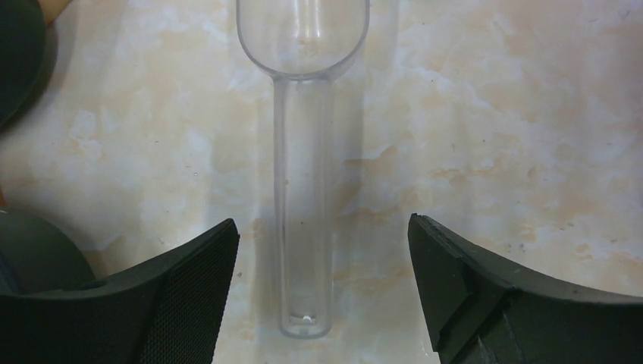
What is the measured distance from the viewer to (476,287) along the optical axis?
8.5cm

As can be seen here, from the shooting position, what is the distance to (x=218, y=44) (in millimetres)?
185

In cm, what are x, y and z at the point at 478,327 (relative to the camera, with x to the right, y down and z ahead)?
(3.8, 3.7, 8.2)

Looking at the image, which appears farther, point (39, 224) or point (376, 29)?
point (376, 29)

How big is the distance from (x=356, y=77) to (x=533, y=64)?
0.325 ft

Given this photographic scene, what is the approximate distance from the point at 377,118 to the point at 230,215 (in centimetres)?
9.3

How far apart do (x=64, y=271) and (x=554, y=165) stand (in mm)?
238

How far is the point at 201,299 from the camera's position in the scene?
0.098m

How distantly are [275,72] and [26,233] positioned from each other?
13.5 cm

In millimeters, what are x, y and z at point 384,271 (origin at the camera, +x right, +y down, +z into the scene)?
(29, 45, 164)

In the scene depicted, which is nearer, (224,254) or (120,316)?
(120,316)

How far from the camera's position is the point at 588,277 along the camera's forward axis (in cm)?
16.2

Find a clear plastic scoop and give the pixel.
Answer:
(303, 205)

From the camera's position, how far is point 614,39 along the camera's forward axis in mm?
182

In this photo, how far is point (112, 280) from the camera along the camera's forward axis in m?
0.078

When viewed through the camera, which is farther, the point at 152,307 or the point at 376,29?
the point at 376,29

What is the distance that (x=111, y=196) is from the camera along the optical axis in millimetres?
172

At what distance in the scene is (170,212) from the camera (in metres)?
0.170
